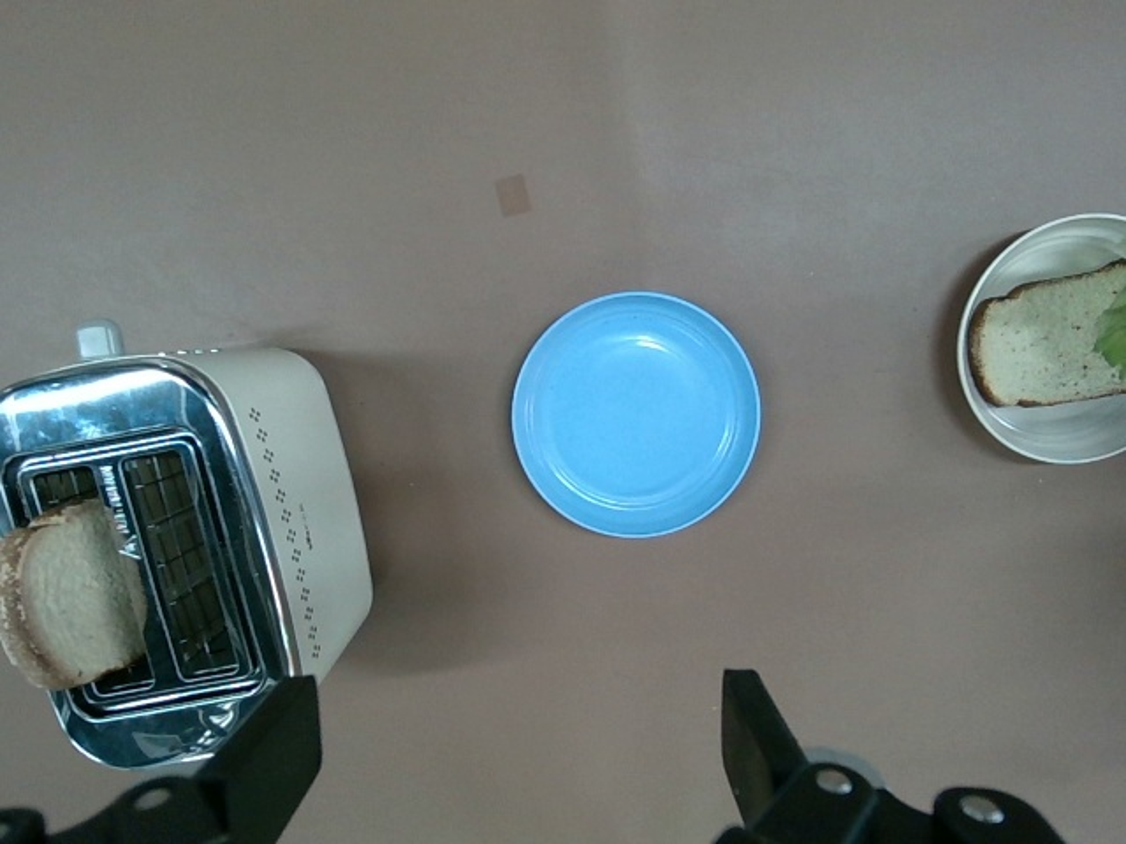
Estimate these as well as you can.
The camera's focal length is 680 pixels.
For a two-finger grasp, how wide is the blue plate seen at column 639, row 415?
200 millimetres.
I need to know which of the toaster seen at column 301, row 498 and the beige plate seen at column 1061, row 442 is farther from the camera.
The beige plate.
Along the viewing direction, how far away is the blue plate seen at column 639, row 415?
560 millimetres.
